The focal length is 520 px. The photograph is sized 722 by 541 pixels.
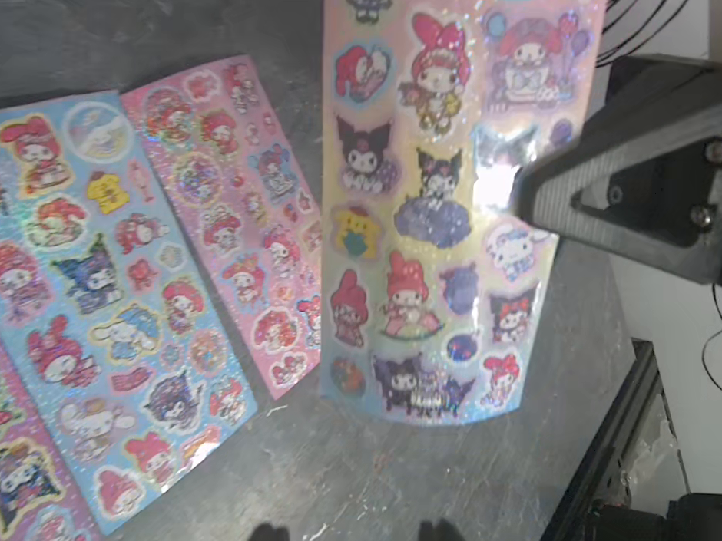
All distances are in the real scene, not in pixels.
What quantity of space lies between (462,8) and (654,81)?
8.8 centimetres

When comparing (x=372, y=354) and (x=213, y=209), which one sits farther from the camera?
(x=213, y=209)

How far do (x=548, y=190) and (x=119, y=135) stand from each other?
0.641 ft

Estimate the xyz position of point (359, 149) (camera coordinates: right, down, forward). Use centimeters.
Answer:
(-0.1, -3.6, 16.3)

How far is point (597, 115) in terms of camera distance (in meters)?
0.179

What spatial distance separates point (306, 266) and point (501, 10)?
0.646ft

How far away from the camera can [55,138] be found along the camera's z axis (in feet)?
0.722

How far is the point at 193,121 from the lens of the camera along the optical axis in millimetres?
265

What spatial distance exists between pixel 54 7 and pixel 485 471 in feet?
1.353

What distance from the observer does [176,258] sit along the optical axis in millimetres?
259

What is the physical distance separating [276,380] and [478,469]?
0.702ft

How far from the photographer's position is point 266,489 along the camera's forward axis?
0.929 feet

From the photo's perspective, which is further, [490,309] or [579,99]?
[490,309]

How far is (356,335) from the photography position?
0.188 metres

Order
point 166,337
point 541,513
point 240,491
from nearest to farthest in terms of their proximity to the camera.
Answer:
1. point 166,337
2. point 240,491
3. point 541,513

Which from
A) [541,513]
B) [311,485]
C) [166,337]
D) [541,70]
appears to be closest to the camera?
[541,70]

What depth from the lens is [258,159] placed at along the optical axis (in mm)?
293

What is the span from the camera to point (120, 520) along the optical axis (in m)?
0.227

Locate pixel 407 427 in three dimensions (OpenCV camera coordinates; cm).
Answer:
(3.3, 10.4, 37.0)

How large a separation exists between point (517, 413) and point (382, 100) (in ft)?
1.267

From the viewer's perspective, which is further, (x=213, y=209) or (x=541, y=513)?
(x=541, y=513)

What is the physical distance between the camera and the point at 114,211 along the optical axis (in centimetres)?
23.6

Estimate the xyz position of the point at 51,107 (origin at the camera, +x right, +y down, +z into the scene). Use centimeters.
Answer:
(-13.5, -6.7, 21.9)
